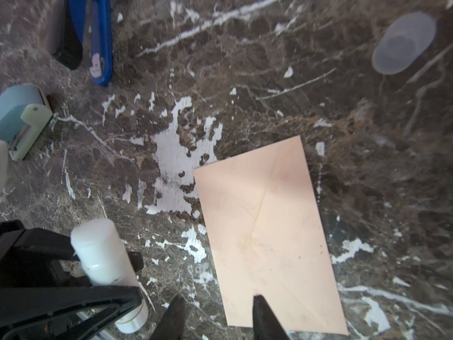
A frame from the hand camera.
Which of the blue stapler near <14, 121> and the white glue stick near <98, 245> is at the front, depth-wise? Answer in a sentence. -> It looks like the white glue stick is nearer.
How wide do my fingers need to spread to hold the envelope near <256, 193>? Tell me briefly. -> Around 11.1 cm, I'd say.
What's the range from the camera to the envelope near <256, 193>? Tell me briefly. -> Roughly 18.7 cm.
